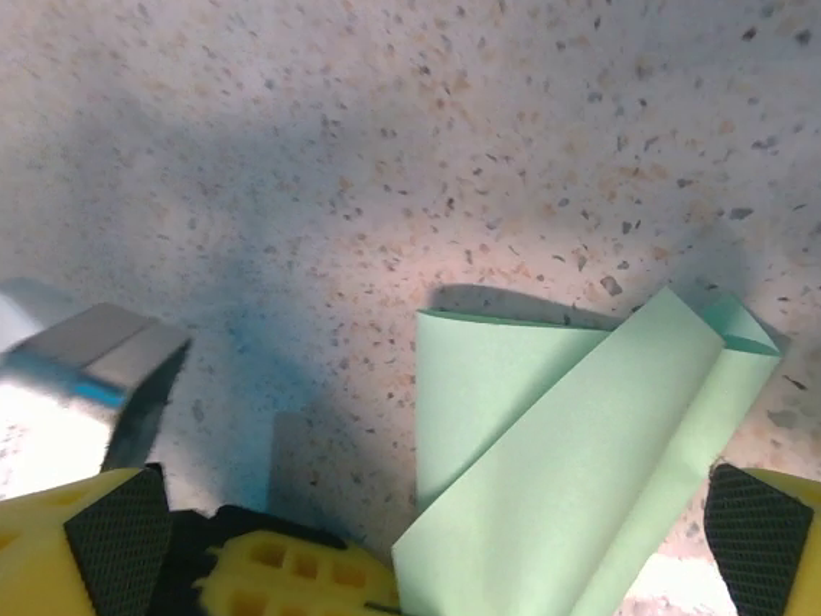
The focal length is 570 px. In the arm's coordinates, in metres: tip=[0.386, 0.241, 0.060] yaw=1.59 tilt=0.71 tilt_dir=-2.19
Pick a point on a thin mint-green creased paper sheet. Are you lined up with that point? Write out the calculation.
Thin mint-green creased paper sheet: at (569, 442)
Spot straight below the gripper: (531, 438)
Gap right in the picture ≈ 0.009 m
Gap up in the picture ≈ 0.001 m
Picture right, in the arm's axes = (cos(yaw), sin(yaw)) = (cos(1.59), sin(1.59)) = (-0.019, 1.000)
Picture up, in the arm's axes = (-sin(yaw), cos(yaw)) = (-1.000, -0.019)
Move = gap right · picture right + gap up · picture up = 0.009 · (-0.019, 1.000) + 0.001 · (-1.000, -0.019) = (-0.001, 0.009) m
New position = tip + move = (0.386, 0.241) + (-0.001, 0.009) = (0.385, 0.250) m
Distance to move = √((-0.001)² + 0.009²) = 0.009 m
Lined up (within 0.02 m)? 0.009 < 0.02, so yes
